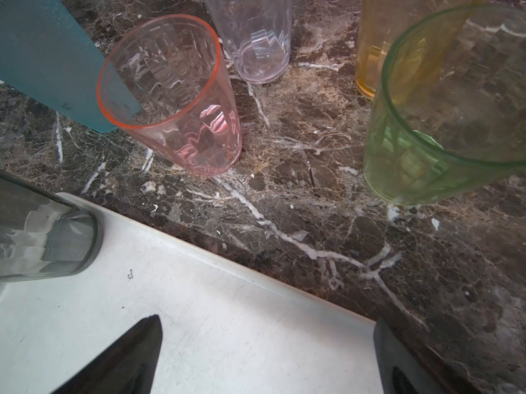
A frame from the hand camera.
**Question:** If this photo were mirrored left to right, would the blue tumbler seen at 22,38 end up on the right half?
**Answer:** yes

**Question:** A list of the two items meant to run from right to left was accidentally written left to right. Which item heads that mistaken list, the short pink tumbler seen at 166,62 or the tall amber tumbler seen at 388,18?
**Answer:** the short pink tumbler

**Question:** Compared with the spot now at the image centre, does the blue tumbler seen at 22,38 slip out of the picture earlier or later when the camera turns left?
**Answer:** later

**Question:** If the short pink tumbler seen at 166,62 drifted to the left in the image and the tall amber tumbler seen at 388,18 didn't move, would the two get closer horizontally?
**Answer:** no

